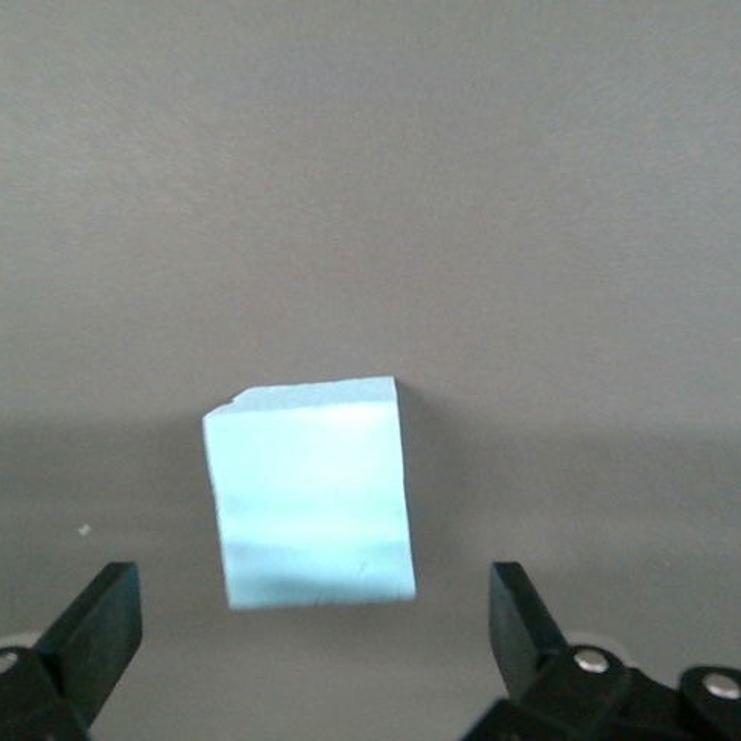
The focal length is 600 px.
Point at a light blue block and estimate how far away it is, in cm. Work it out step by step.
Pixel: (304, 459)
Endpoints: (217, 504), (403, 486)
Span in pixels = √((403 - 217)² + (504 - 486)²) = 187 px
True span ≈ 5.5 cm
Distance from the camera = focal length · true span / span in pixels = 600 · 5.5 / 187 = 17.6 cm
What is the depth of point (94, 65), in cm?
22.0
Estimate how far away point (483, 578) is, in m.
0.24
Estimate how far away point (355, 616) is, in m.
0.24
